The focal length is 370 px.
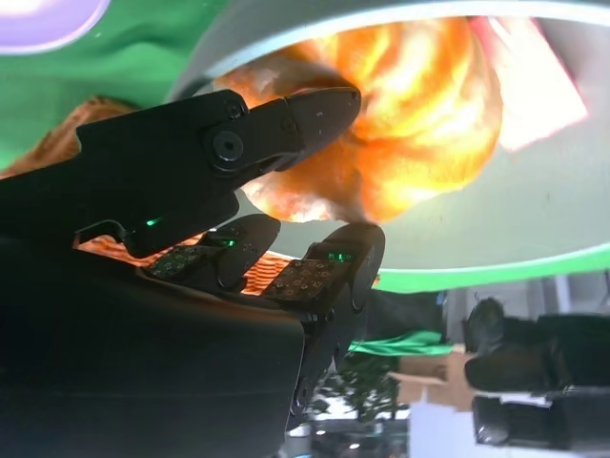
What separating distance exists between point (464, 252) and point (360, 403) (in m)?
3.998

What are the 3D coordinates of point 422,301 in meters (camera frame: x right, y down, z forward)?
(0.348, 0.225, 1.141)

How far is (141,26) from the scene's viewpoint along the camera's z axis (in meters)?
0.179

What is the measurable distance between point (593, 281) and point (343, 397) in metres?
2.724

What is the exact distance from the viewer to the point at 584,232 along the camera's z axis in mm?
180

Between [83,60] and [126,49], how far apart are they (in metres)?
0.031

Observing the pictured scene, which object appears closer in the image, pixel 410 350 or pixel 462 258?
pixel 462 258

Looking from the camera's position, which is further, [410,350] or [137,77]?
[410,350]

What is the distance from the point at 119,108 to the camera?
0.240 m

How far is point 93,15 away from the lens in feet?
0.486

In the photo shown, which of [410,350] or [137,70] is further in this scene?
[410,350]

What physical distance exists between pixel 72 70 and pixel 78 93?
2.5 cm

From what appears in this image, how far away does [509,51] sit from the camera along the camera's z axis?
0.136 meters

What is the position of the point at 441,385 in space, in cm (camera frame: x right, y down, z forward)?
(73.5, 87.3, 204.8)

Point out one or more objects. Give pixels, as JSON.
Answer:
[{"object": "bread", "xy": [419, 125]}]

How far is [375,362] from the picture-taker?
12.329 feet

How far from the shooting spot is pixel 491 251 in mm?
218

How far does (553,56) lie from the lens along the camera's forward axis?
13.6 centimetres
